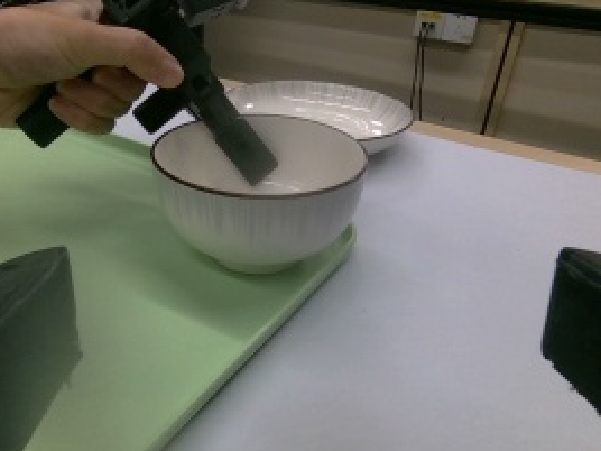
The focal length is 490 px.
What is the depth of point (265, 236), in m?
0.229
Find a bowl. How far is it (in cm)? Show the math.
Position in the image: (265, 225)
Edges: (160, 195), (359, 195)
Apparent span = 359 − 160 = 199 px
Real span ≈ 9.9 cm
Distance = focal length × real span ÷ apparent span = 490 × 9.9 ÷ 199 = 24.4 cm
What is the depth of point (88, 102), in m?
0.278
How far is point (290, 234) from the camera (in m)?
0.231
